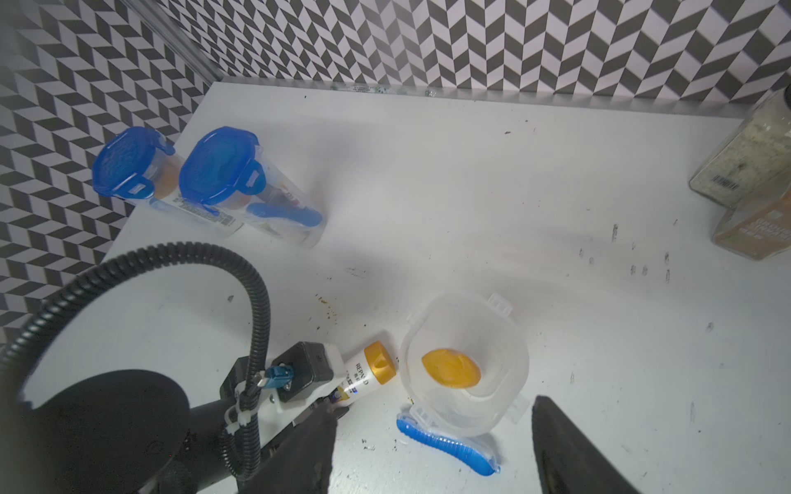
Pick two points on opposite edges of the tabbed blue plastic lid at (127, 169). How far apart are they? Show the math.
True size ≈ 8.0 cm
Edge pixels: (114, 195), (149, 129)
Apparent size = √((149 − 114)² + (195 − 129)²) = 75 px
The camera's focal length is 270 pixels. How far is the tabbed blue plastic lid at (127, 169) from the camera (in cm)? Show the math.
Depth = focal length × true size ÷ apparent size = 270 × 8.0 ÷ 75 = 28.8 cm
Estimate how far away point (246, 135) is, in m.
0.282
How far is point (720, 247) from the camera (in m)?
0.279
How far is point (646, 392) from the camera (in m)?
0.257
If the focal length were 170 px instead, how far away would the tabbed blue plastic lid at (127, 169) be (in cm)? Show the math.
Depth = focal length × true size ÷ apparent size = 170 × 8.0 ÷ 75 = 18.1 cm
